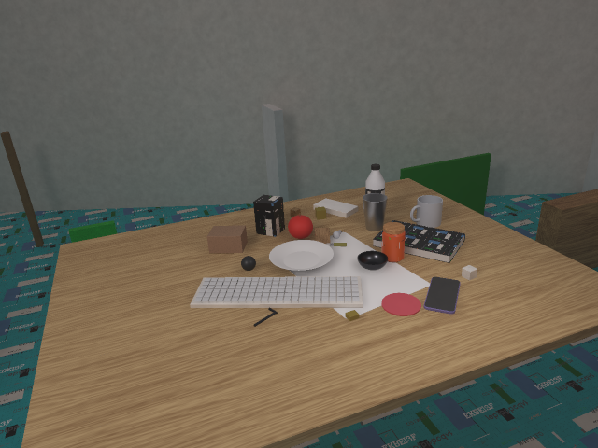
Determine whether the surface at (482, 298) or the box at (227, 239) is closer to the camera. Answer in a sentence. -> The surface at (482, 298) is closest.
If you stretched a string from the surface at (198, 241) straight to the box at (227, 239), how long would it be in cm? Tell me briefly. -> About 16 centimeters, straight-line.
From the surface at (215, 250), how far is the mug at (428, 211) in cm? Tell me briefly. -> About 70 centimeters, straight-line.
distance from camera to the book at (428, 242) in cm? Tell me briefly. -> Roughly 138 centimeters.
